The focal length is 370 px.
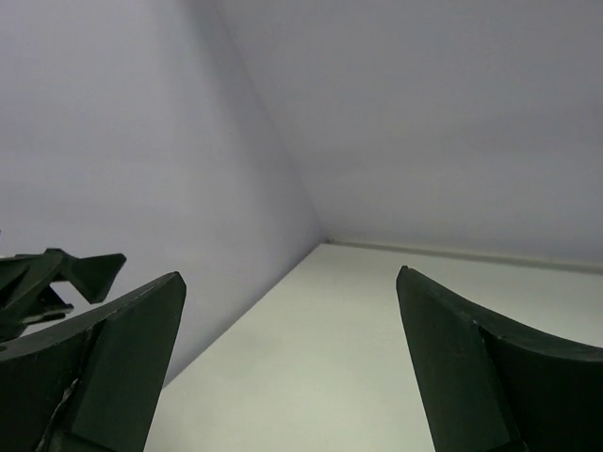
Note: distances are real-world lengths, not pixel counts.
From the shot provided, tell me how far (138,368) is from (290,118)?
0.923 metres

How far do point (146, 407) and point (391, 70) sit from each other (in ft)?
2.340

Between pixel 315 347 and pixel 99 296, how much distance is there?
1.384 feet

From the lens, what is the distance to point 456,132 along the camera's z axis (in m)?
0.683

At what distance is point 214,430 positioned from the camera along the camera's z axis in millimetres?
671

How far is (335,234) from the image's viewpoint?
1.145 metres

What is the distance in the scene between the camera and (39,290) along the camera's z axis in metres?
0.371

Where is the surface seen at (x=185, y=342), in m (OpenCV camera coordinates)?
(-0.291, 0.280, 0.913)

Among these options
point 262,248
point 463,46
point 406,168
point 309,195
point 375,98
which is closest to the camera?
point 463,46

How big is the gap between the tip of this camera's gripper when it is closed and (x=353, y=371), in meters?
0.559

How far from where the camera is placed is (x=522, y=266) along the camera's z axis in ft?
2.251

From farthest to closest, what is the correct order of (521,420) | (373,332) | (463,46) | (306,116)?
(306,116) > (373,332) > (463,46) > (521,420)

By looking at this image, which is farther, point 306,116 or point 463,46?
point 306,116

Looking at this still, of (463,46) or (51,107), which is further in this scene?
(51,107)

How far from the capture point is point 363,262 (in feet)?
3.040

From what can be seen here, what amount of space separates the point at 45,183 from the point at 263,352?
55.0 cm

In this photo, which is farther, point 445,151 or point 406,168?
point 406,168

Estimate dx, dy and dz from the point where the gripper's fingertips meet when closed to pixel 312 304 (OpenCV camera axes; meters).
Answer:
(0.026, 0.157, 0.718)

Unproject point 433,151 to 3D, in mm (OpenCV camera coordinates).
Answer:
(260, -154, 739)

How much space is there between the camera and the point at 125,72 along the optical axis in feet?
2.581

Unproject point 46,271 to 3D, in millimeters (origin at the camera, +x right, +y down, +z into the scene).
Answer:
(-262, 44, 376)

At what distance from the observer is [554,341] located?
7.7 centimetres

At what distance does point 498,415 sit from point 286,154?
40.40 inches

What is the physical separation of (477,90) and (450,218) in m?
0.294

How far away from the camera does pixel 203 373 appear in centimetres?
82.9

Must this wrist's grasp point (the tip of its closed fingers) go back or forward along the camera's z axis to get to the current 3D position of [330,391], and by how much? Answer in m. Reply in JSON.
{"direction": "forward", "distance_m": 0.485}

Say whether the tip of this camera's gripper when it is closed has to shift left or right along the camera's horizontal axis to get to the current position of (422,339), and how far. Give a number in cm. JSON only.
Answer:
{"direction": "right", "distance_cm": 4.3}
